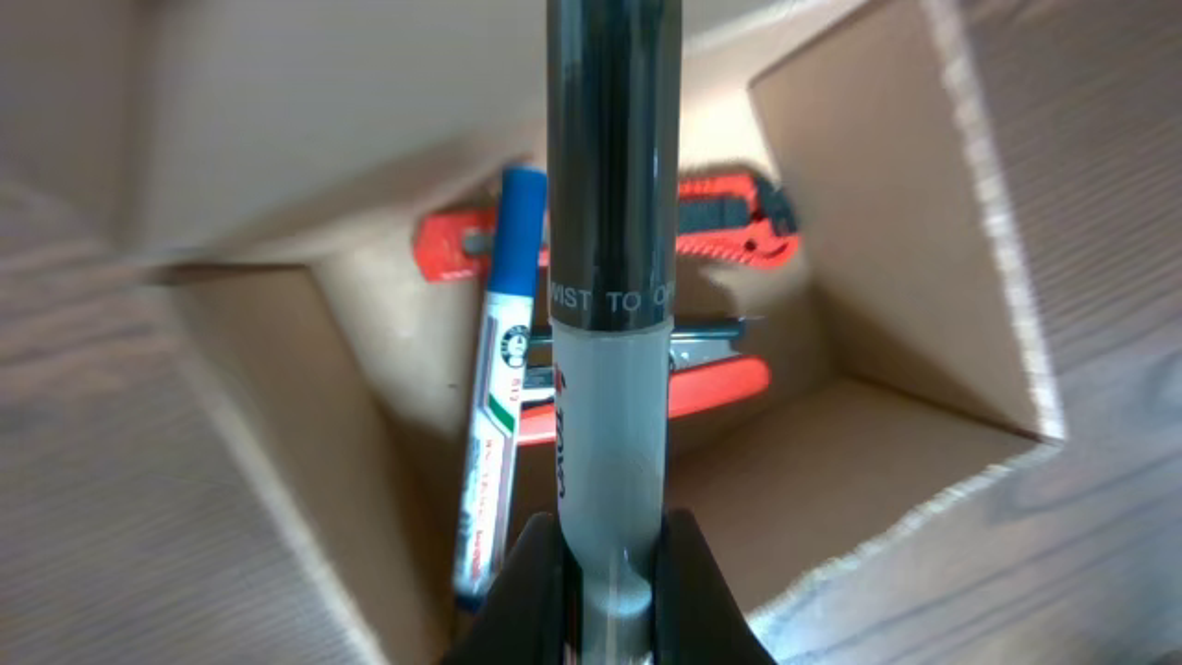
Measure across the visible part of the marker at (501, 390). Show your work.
Actual size: about 1.4 cm
Opposite edges: (475, 387), (519, 392)
Apparent size = sqrt((519 - 475)^2 + (392 - 387)^2) = 44 px
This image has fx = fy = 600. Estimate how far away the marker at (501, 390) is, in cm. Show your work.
Depth = focal length * actual size / apparent size = 600 * 1.4 / 44 = 19.1 cm
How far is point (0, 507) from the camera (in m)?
0.206
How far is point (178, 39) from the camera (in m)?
0.197
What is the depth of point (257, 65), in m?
0.203
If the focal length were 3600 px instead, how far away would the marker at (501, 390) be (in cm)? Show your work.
Depth = focal length * actual size / apparent size = 3600 * 1.4 / 44 = 114.5 cm
